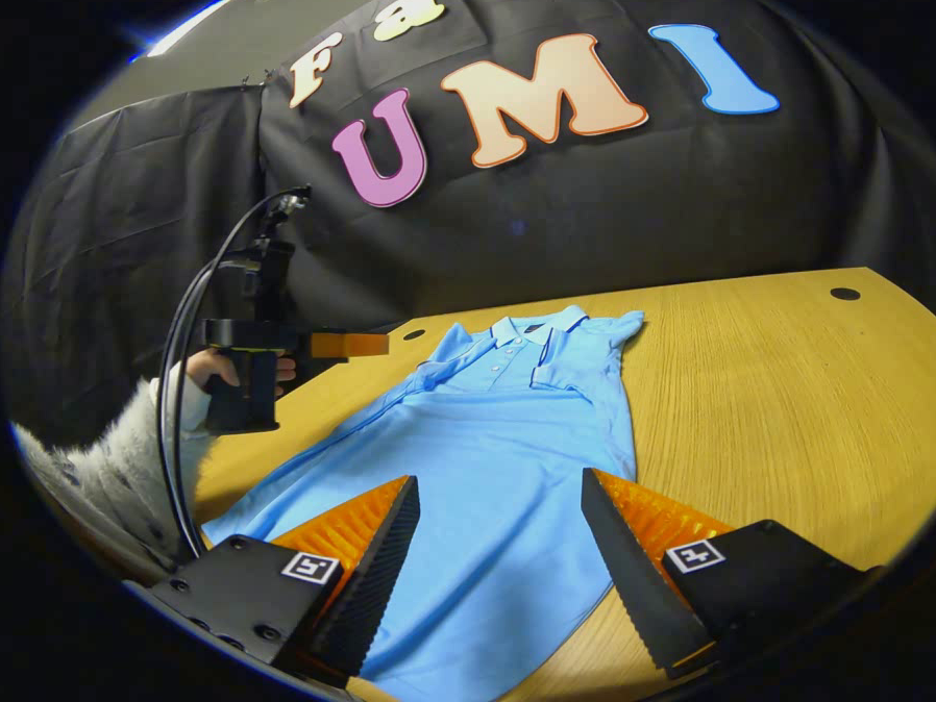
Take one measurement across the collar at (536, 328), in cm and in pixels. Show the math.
Actual span: about 14.7 cm
Edge pixels: (492, 336), (579, 321)
Span in pixels = sqrt((579 - 492)^2 + (336 - 321)^2) = 88 px
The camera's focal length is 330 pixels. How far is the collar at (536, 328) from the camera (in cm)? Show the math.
Depth = focal length * actual span / span in pixels = 330 * 14.7 / 88 = 55.1 cm
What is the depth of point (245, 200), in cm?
70.8
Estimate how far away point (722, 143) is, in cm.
38.6
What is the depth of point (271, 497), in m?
0.27
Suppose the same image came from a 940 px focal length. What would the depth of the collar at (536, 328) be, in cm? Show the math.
Depth = focal length * actual span / span in pixels = 940 * 14.7 / 88 = 157.0 cm
